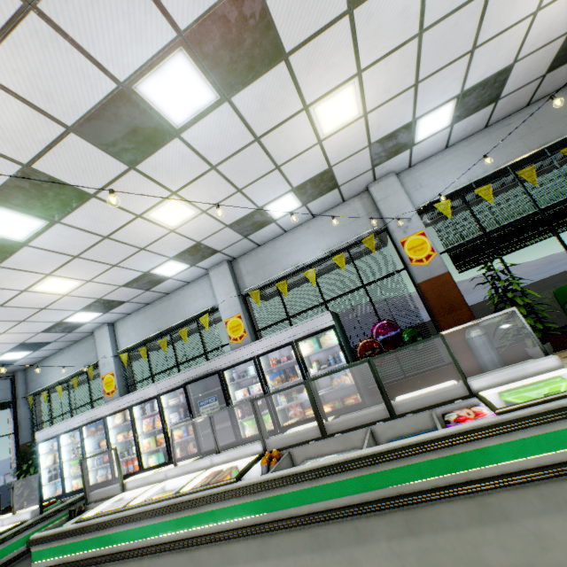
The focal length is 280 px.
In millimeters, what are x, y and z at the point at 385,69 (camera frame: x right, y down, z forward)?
(1533, -3204, 4246)

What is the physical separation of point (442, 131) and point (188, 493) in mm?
7630

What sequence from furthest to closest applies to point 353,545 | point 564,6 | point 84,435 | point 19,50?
point 84,435
point 564,6
point 19,50
point 353,545

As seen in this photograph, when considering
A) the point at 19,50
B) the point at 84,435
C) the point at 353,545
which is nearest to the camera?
the point at 353,545

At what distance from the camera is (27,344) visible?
30.2 feet

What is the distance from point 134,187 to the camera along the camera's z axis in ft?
15.4

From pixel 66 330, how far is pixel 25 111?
8.25 meters

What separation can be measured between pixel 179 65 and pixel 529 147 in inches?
288

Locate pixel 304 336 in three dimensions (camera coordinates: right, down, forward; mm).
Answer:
(463, 1173, 6309)

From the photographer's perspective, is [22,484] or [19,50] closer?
[19,50]

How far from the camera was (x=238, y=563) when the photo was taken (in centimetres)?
208

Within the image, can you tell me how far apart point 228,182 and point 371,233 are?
3.78m

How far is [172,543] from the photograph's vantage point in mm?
2191

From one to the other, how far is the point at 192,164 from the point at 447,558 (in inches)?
207

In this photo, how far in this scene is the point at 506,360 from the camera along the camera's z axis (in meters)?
5.86

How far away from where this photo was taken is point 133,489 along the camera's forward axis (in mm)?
3117

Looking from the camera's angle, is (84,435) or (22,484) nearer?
(84,435)

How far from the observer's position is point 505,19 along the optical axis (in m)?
4.16

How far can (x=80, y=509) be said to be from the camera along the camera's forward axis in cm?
312

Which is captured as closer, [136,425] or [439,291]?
[439,291]

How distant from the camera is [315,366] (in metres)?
6.21

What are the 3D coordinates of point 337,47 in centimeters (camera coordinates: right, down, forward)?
(71, -307, 369)

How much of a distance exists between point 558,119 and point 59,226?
10265 mm
